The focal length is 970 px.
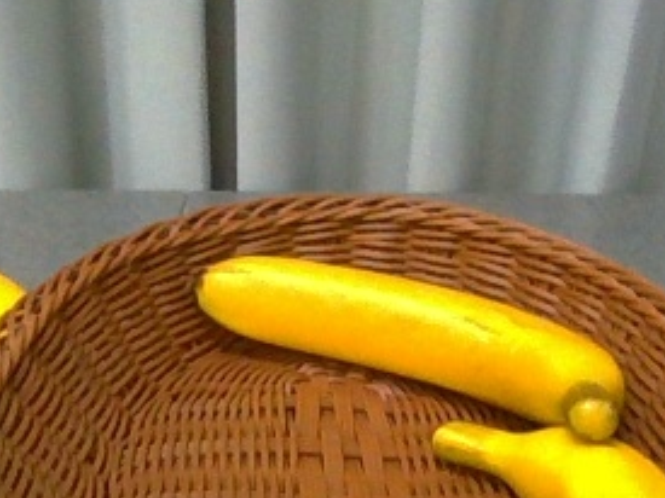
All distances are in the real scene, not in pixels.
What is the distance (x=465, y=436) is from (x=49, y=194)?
38.9 centimetres

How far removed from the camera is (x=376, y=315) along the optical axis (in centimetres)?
38.8

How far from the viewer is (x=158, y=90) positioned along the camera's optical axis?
0.633 meters

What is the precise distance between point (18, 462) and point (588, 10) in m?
0.485

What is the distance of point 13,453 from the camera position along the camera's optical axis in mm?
292

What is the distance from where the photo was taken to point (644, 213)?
0.643m

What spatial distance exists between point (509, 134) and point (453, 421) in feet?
1.124

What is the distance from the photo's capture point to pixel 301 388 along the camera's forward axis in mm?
396

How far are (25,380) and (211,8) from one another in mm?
364

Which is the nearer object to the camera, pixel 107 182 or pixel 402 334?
pixel 402 334

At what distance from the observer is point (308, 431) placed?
37.0 centimetres

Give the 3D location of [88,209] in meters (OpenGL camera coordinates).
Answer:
(-0.158, 0.026, -0.618)

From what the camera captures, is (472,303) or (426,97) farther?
(426,97)

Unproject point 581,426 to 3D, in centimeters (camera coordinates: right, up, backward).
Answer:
(8.0, -5.8, -31.5)

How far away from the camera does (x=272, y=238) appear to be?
1.413 ft

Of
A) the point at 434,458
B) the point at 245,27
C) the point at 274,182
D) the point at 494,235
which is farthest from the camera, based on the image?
the point at 274,182

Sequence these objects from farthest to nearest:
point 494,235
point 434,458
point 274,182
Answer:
point 274,182, point 494,235, point 434,458

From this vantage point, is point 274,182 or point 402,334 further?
point 274,182

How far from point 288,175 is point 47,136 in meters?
0.165

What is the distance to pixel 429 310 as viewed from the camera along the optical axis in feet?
1.254

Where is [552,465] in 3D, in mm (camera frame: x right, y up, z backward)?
(71, -70, -312)

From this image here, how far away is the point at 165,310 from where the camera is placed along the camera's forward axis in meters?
0.403

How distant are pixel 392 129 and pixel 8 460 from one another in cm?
43.8
